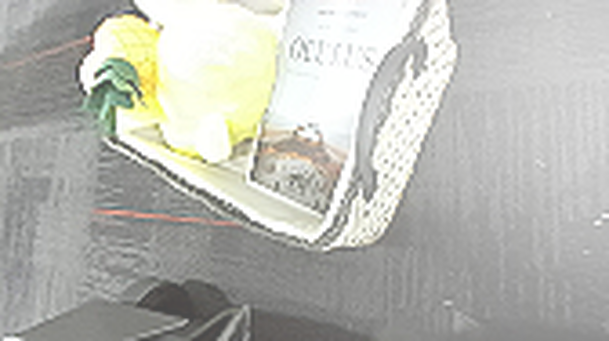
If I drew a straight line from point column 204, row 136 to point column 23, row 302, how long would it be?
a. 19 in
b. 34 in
b. 34 in
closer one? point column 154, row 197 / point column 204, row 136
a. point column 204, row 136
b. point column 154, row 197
a. point column 204, row 136
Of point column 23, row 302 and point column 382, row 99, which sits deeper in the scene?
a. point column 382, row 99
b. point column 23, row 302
b. point column 23, row 302
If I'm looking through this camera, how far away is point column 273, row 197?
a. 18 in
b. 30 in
a. 18 in
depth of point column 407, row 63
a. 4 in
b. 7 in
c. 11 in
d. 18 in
c. 11 in
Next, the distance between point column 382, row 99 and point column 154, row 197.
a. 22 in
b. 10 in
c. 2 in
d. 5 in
a. 22 in
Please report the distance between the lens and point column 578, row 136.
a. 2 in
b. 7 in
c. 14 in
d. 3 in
c. 14 in
